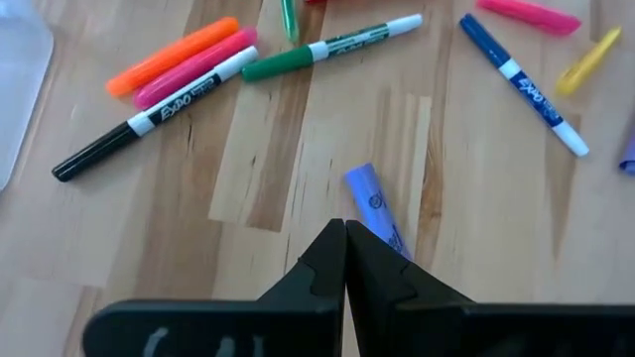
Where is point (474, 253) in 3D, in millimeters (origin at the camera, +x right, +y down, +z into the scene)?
(104, 48, 216)

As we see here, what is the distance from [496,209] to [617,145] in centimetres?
12.4

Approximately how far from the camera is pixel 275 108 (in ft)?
0.69

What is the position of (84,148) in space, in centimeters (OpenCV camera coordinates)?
(-13.4, -1.9, 18.1)

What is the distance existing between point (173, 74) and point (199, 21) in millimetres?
46

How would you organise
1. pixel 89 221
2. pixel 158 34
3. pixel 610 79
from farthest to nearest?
pixel 610 79 > pixel 158 34 > pixel 89 221

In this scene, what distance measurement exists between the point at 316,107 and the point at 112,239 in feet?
0.48

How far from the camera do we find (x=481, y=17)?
9.90 inches

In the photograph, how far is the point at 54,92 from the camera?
189mm

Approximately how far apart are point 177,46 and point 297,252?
14.8cm

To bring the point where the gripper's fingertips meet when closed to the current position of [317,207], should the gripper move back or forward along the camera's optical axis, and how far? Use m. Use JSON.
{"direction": "forward", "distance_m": 0.094}

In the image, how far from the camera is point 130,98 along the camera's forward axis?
196 mm

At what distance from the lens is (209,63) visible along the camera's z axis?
0.20m

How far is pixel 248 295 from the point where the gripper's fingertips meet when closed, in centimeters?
10.5

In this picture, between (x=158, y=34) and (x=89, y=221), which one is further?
(x=158, y=34)

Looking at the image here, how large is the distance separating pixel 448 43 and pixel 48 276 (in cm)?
29.9

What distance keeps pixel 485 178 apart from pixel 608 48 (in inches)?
6.38

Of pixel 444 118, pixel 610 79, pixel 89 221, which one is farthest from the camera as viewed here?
pixel 610 79

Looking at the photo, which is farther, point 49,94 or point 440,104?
point 440,104

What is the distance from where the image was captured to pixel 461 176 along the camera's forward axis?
224 mm

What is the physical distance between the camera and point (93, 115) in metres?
0.19

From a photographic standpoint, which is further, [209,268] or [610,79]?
[610,79]

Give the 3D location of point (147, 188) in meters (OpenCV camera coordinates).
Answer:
(-0.102, 0.004, 0.189)

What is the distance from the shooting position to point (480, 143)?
23.1cm

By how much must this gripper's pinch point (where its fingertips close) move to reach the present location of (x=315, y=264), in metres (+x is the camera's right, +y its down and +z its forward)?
(-0.011, -0.001, -0.037)

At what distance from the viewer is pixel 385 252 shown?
0.08 m

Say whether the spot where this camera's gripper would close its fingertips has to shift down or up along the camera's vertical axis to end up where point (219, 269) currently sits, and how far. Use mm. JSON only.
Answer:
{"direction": "down", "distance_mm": 32}
